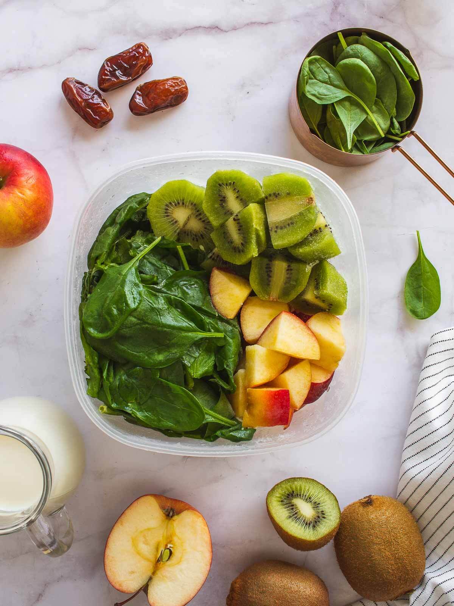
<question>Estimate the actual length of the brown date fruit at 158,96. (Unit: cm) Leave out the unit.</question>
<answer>4.2</answer>
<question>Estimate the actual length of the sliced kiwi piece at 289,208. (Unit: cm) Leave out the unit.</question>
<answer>4.5</answer>
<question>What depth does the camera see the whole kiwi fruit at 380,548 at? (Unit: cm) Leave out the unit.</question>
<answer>54.2</answer>
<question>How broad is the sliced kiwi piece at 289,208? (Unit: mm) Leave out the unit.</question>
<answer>31</answer>
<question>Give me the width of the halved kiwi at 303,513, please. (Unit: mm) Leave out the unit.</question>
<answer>52</answer>
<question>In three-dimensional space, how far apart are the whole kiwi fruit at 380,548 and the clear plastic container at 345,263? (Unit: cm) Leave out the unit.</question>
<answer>18.9</answer>
